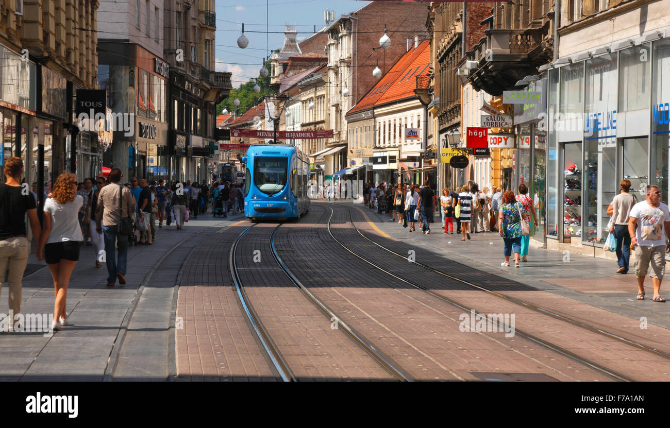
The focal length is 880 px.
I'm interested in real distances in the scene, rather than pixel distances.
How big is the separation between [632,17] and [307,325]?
12.8 m

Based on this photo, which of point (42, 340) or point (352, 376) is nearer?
point (352, 376)

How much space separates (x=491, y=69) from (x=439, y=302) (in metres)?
15.3

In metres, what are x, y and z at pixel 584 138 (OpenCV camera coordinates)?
(6.31, -1.90, 22.34)

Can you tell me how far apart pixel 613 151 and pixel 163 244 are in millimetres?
11708

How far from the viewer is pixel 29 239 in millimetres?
21406

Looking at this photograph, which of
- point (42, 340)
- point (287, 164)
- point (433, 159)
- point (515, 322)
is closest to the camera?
point (42, 340)

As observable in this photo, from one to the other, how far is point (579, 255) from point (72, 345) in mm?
15927

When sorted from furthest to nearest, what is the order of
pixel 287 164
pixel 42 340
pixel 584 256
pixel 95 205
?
pixel 287 164
pixel 584 256
pixel 95 205
pixel 42 340

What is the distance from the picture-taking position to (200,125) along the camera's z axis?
62.8 meters

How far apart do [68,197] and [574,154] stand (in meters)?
16.3

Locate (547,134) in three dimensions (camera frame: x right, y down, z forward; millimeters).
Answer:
(6020, -2253, 25062)

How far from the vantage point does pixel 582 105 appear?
22.5 metres

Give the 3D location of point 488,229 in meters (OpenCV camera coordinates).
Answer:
(5.78, 0.58, 33.28)

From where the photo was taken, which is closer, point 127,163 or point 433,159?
point 127,163

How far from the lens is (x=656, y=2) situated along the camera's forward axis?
18.6m

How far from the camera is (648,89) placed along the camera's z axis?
62.4 ft

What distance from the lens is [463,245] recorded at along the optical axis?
25.6 m

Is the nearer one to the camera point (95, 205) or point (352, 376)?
point (352, 376)

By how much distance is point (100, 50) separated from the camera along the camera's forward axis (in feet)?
127

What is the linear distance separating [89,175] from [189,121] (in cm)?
2434

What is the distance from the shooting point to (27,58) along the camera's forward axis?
21234mm

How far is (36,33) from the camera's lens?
21.8 m
